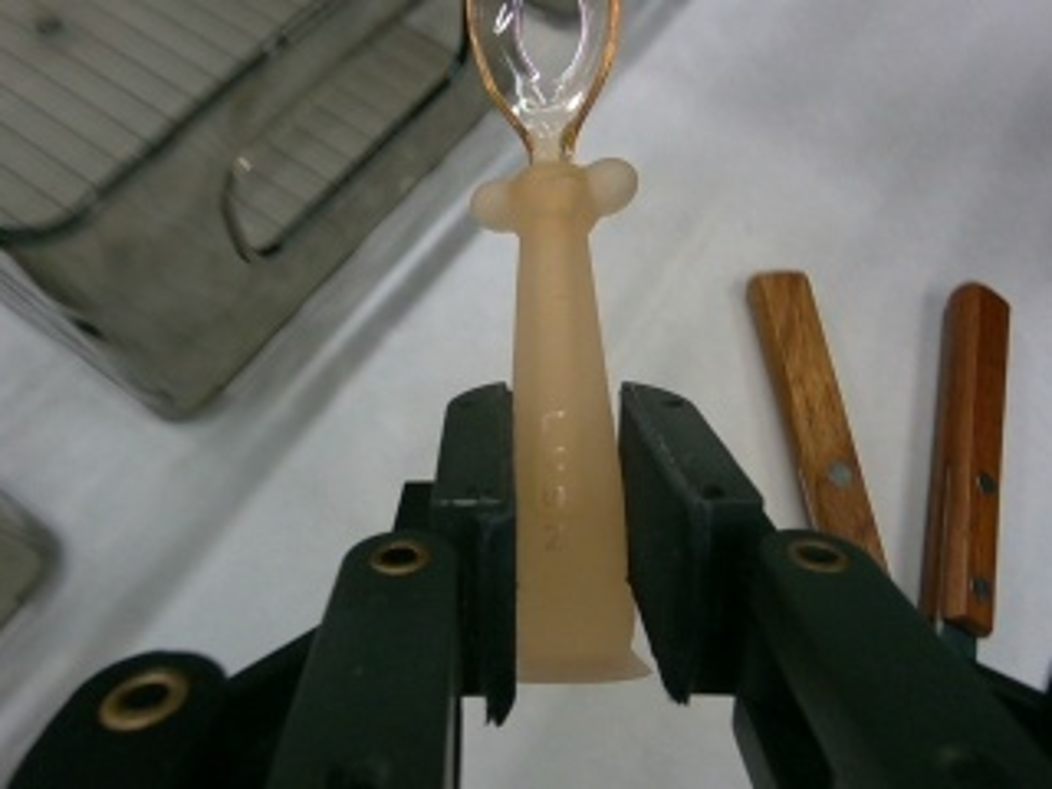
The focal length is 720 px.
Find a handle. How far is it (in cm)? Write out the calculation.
Position in the image: (780, 287)
Endpoints: (788, 430), (845, 414)
Apparent size = √((845 - 788)² + (430 - 414)²) = 59 px
Actual size ≈ 1.5 cm
Distance = focal length · actual size / apparent size = 720 · 1.5 / 59 = 18.3 cm
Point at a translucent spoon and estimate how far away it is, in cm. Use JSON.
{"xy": [544, 50], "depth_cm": 11.4}
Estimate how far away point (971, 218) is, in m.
0.227
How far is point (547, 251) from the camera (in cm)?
9.5
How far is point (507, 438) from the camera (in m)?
0.083
